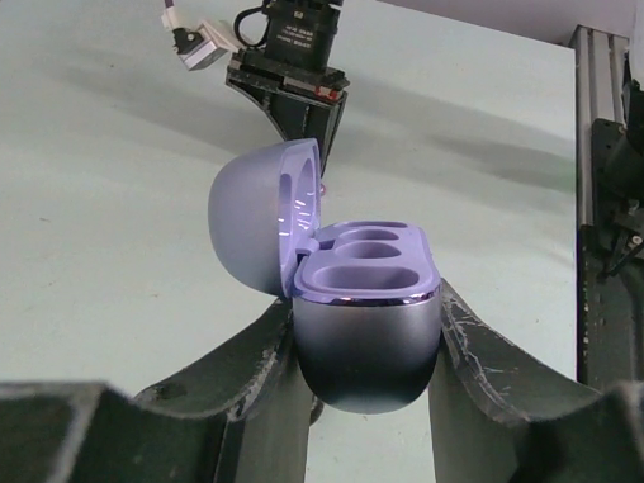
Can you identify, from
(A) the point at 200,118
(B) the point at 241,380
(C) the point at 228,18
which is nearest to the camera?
(B) the point at 241,380

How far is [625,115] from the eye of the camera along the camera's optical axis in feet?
1.532

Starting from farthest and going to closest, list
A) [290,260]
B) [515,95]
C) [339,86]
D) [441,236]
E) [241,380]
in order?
[515,95] → [441,236] → [339,86] → [290,260] → [241,380]

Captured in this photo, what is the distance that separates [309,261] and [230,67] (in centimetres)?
40.8

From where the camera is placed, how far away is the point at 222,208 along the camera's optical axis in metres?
0.098

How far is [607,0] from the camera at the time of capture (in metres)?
0.703

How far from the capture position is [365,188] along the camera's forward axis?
21.00 inches

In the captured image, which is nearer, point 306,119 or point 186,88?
point 306,119

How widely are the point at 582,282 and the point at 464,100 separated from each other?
10.29 inches

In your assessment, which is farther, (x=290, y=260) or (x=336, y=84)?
(x=336, y=84)

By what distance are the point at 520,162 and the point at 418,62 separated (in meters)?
0.194

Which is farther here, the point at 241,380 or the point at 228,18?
the point at 228,18

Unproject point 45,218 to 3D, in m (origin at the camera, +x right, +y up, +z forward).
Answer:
(-0.237, 0.020, 0.495)

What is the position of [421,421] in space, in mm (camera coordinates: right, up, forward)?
(8, -14, 42)

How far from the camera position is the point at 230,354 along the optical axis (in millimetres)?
88

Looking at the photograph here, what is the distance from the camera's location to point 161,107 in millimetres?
587

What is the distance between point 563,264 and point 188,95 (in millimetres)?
425

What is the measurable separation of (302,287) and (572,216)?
0.501 metres

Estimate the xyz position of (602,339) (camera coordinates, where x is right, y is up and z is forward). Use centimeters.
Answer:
(23.7, -8.3, 44.1)

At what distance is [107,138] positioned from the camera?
0.556 m

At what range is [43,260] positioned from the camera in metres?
0.469

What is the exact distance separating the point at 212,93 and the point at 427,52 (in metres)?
0.277

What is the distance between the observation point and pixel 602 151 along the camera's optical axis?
0.570m
